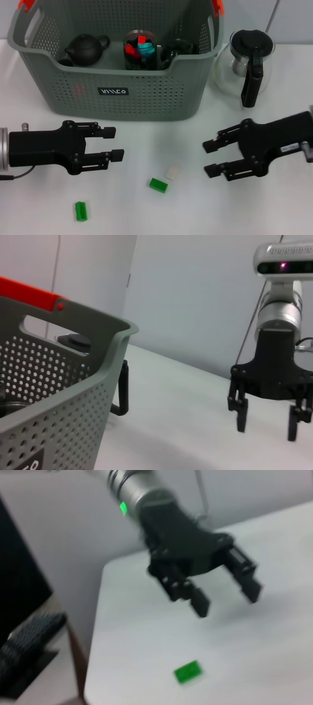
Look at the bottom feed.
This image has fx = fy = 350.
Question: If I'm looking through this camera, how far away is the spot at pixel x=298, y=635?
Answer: Roughly 16.5 inches

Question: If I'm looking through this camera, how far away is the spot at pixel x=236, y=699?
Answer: Roughly 14.7 inches

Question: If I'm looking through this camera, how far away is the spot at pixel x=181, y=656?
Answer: Roughly 17.7 inches

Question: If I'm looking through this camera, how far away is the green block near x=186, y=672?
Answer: Roughly 16.3 inches

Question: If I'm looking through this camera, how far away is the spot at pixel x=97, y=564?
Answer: Roughly 31.4 inches

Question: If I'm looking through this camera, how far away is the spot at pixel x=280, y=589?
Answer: Roughly 19.9 inches

